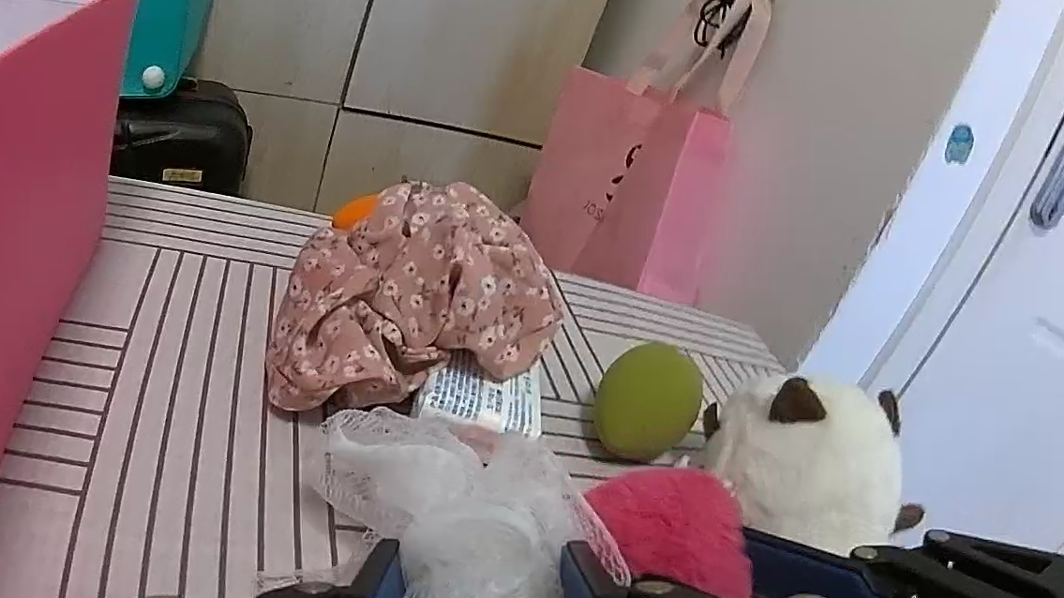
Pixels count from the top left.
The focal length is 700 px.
Operator: Which side of the green ball at (x=649, y=400) is the inner side, facing the tissue pack, in the image, right or left?
Robot: left
Operator: Which side should I shove the striped bed cover at (x=168, y=425) from, right or left, so it slides out of the frame across the closer side edge?
Robot: right
Operator: Which side of the photo is the white plush toy on, left or right?
Robot: right
